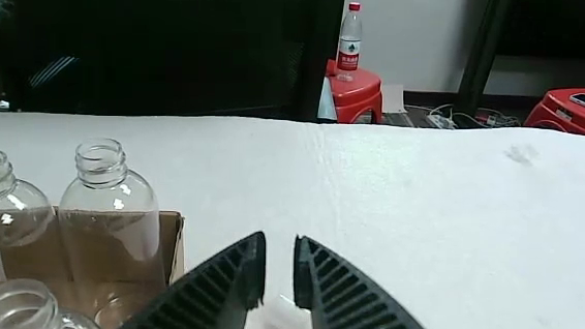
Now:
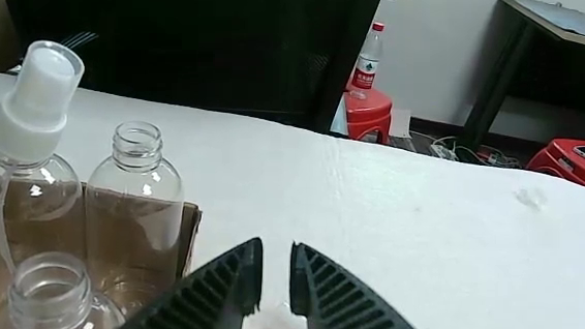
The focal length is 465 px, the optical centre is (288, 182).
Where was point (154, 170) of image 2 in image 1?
[122, 183]
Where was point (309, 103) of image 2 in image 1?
[292, 94]
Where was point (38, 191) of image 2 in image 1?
[9, 219]
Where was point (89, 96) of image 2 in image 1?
[62, 120]
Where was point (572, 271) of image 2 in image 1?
[570, 221]
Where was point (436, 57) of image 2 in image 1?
[420, 27]
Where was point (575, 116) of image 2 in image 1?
[568, 65]
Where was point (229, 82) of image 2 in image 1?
[209, 84]
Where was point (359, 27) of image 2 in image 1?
[329, 10]
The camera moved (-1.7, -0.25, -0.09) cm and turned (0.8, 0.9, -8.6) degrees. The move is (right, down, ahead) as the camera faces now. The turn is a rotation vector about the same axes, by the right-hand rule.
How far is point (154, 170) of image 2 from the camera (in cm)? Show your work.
Match in image 1: (122, 183)
Lens distortion: small
Corrected for the turn = (122, 183) rotated by (-0.8, -0.9, 8.6) degrees = (115, 164)
Disparity in x = 115 - 154 = -39 px
Pixels from centre = 115 - 288 = -173 px
Depth = (focal length × move right - pixels from centre × move ahead) / disparity = (465 × (-1.7) - (-173) × (-0.09)) / (-39) = (-790.5 - 15.57) / (-39) = -806.07 / (-39) = 20.7 cm
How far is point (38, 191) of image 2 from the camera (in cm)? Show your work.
Match in image 1: (9, 219)
Lens distortion: small
Corrected for the turn = (9, 219) rotated by (-0.8, -0.9, 8.6) degrees = (-4, 183)
Disparity in x = -4 - 38 = -42 px
Pixels from centre = -4 - 288 = -292 px
Depth = (focal length × move right - pixels from centre × move ahead) / disparity = (465 × (-1.7) - (-292) × (-0.09)) / (-42) = (-790.5 - 26.28) / (-42) = -816.78 / (-42) = 19.4 cm
